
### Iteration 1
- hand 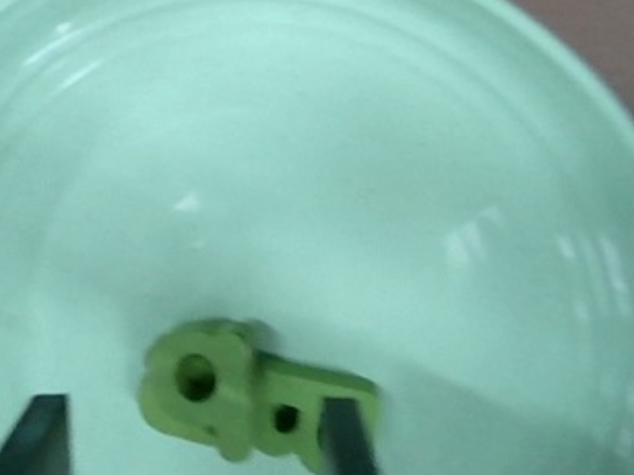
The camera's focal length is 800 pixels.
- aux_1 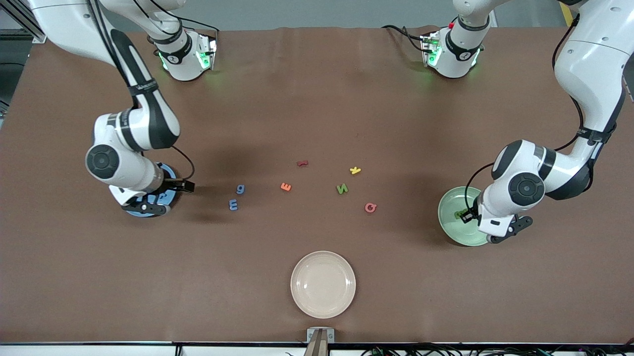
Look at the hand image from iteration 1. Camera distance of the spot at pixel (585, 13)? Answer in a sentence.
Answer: From where the picture was taken, the spot at pixel (585, 13) is about 18.1 centimetres away.

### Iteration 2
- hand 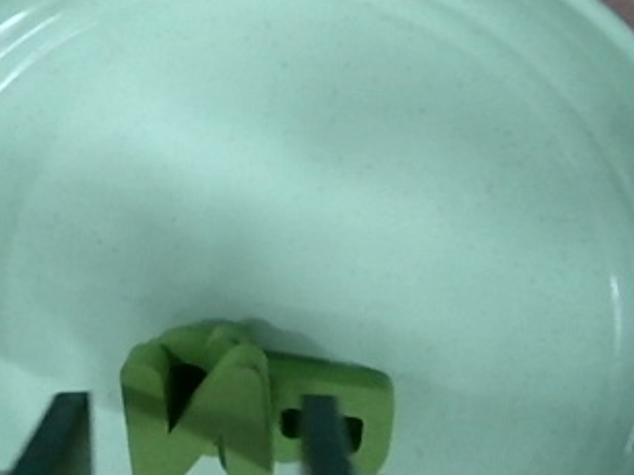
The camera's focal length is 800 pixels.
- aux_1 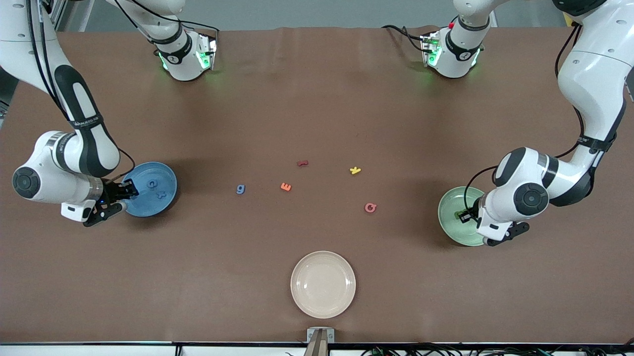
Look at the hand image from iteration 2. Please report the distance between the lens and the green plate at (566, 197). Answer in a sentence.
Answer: The picture puts the green plate at (566, 197) at a depth of 16.5 centimetres.
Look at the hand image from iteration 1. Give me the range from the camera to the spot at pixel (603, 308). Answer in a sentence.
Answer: The spot at pixel (603, 308) lies at roughly 18.7 centimetres from the camera.
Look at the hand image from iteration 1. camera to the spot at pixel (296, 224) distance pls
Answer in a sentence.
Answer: The spot at pixel (296, 224) lies at roughly 19.5 centimetres from the camera.
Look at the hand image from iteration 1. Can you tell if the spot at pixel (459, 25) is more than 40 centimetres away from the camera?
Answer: No.
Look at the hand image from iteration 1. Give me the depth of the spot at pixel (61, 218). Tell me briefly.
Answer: The spot at pixel (61, 218) sits 19.8 centimetres from the camera.
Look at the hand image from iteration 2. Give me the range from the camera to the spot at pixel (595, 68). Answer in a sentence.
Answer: The camera sees the spot at pixel (595, 68) at a depth of 14.5 centimetres.
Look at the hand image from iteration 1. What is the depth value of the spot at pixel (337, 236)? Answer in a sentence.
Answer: The spot at pixel (337, 236) appears at a camera distance of 19.5 centimetres.
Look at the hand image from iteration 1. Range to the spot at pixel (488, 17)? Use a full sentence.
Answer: The distance between the camera and the spot at pixel (488, 17) comes out to 16.1 centimetres.
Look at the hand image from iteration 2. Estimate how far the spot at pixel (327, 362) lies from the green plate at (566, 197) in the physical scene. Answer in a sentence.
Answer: The distance of the green plate at (566, 197) from the spot at pixel (327, 362) is about 6.3 centimetres.
